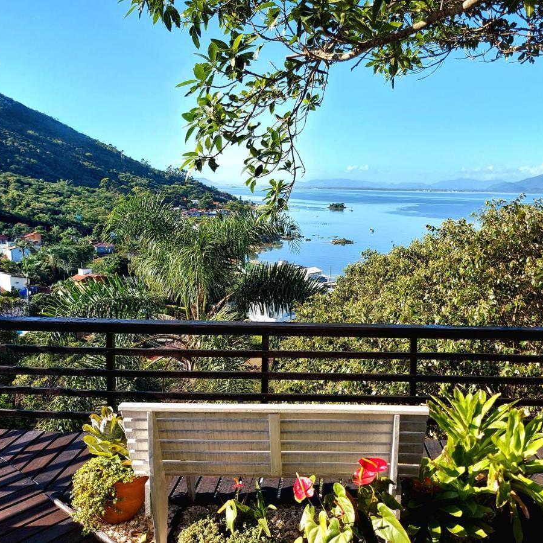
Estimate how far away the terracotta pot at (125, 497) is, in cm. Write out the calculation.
Edges: (137, 476), (116, 524)
True size ~ 24.8 cm
Apparent size = sqrt((137 - 116)**2 + (524 - 476)**2) = 52 px
Focal length ~ 460 px
Depth = focal length * true size / apparent size = 460 * 24.8 / 52 = 219.4 cm
